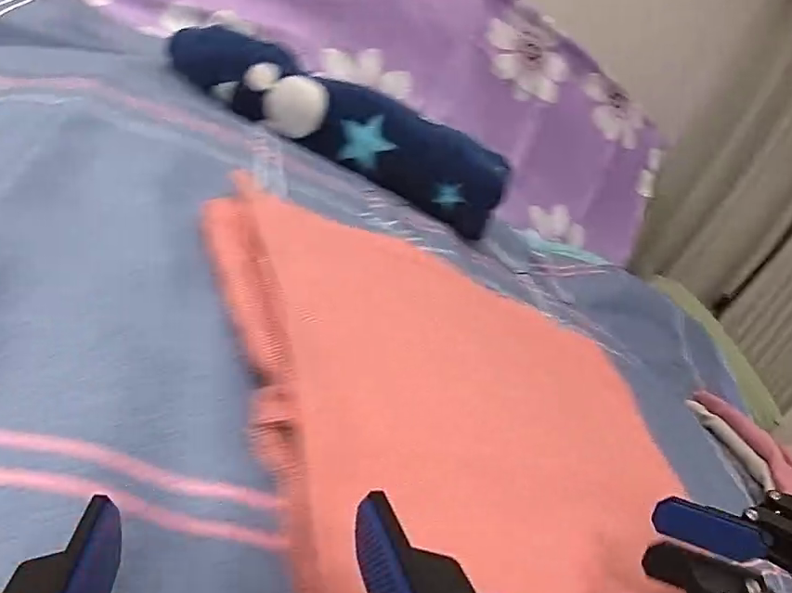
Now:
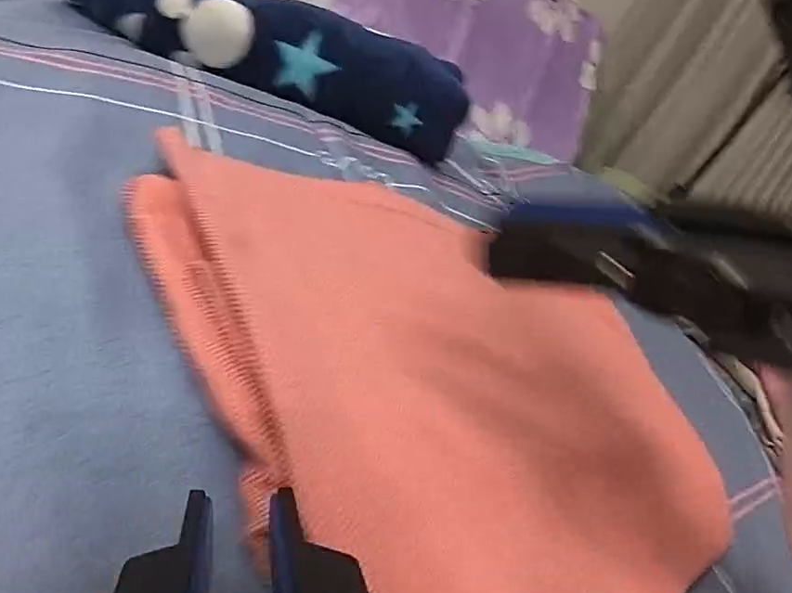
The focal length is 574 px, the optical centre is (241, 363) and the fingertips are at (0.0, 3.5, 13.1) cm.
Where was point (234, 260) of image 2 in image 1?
[275, 264]
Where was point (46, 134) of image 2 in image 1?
[145, 161]
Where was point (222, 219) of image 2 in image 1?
[277, 239]
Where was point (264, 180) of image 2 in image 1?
[316, 222]
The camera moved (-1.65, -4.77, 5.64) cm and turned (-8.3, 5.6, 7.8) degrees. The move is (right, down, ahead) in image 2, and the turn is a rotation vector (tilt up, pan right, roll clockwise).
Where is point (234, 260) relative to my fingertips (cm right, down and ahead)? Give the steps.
Same point in image 1: (275, 264)
Lens distortion: small
Without the rotation = (275, 264) rotated by (8.3, -5.6, -7.8) degrees = (199, 176)
Parallax in y = 176 − 260 = -84 px
Pixels from centre = 176 − 363 = -187 px
Depth = (focal length × move down − pixels from centre × move ahead) / parallax = (574 × (-4.77) − (-187) × 5.64) / (-84) = (-2737.98 − (-1054.68)) / (-84) = -1683.3 / (-84) = 20.0 cm
Right of the camera = (x − centre x) × depth / focal length = (234 − 241) × 20.0 / 574 = -0.2 cm
Down from the camera = (y − centre y) × depth / focal length = (260 − 363) × 20.0 / 574 = -3.6 cm
From the fingertips = (right, down, depth) − fingertips = (-0.2, -3.6, 20.0) − (0.0, 3.5, 13.1) = (-0.2, -7.1, 6.9) cm
Between the fingers? no
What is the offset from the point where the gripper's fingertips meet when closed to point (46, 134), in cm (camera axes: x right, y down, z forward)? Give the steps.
Same point in image 1: (145, 161)
Lens distortion: too large to triangulate
Estimated depth ≈ 23.9 cm
Right of the camera ≈ -9.0 cm
Down from the camera ≈ -10.6 cm
From the fingertips = (right, down, depth) − fingertips = (-9.0, -10.6, 23.9) − (0.0, 3.5, 13.1) = (-9.0, -14.1, 10.8) cm
Between the fingers? no
